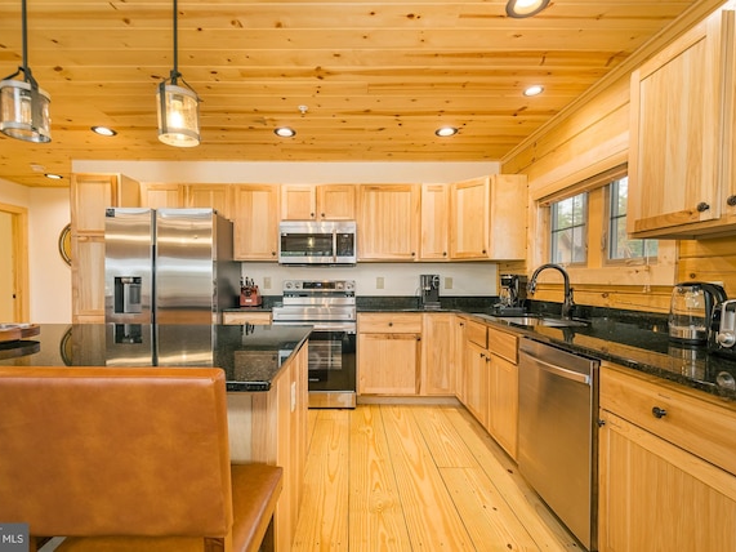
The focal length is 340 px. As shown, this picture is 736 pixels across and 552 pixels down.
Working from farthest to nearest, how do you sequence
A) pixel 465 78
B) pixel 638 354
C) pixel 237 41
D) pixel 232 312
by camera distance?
pixel 232 312 → pixel 465 78 → pixel 237 41 → pixel 638 354

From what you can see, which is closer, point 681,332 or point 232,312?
point 681,332

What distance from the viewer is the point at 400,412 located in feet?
10.1

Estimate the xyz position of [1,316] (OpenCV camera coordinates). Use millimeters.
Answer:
(-5056, 560, 4411)

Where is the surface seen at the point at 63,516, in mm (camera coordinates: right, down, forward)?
(-661, 521, 700)

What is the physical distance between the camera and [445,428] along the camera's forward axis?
9.02 ft

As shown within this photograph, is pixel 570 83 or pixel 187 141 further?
pixel 570 83

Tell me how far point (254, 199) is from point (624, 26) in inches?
116

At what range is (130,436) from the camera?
675mm

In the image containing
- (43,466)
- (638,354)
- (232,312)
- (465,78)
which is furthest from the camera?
(232,312)

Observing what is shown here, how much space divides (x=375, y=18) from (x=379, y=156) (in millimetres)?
1910

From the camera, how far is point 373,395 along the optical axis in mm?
3197

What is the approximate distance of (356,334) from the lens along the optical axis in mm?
3140

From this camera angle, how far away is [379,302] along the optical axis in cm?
371

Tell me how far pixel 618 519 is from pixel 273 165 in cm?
370

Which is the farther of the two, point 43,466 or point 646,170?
point 646,170

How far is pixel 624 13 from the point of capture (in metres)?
1.67

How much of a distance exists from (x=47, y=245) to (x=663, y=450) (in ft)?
21.2

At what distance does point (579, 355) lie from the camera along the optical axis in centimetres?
152

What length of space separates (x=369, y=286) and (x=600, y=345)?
243 cm

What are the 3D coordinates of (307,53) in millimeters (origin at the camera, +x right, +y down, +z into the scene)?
(-348, -1247, 1887)

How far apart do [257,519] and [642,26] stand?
2.64 metres

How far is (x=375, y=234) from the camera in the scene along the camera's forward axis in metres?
3.41
